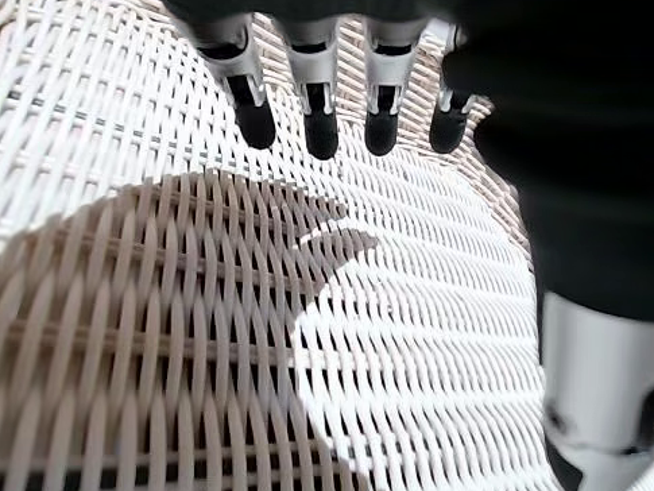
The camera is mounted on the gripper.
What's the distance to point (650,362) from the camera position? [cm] Close to 5.6 centimetres.
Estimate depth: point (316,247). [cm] Maybe 16.8 centimetres.
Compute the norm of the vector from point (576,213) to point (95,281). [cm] 10.5 centimetres
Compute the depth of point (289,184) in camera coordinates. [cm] Looks like 18.6 centimetres.
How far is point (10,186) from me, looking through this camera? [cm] It's 11.1 centimetres away.
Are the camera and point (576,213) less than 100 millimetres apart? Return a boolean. True
